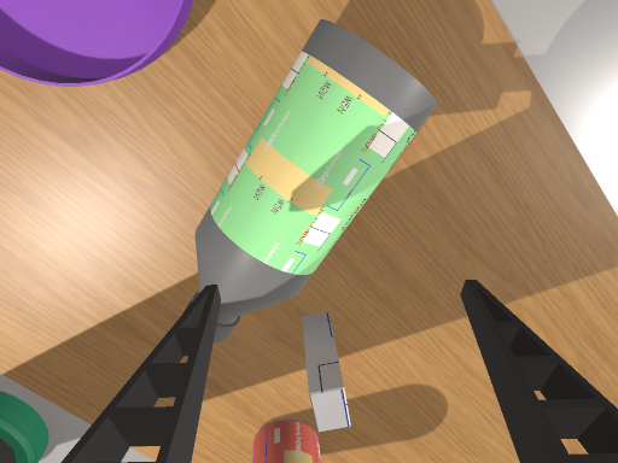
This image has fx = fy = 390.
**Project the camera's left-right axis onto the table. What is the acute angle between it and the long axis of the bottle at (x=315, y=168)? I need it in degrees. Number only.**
57

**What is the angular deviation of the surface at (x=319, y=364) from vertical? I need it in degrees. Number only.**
0

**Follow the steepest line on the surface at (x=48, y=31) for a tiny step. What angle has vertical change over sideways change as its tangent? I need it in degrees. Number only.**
0

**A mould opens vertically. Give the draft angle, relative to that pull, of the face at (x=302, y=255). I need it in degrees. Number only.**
64

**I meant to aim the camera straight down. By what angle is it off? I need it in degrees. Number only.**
24

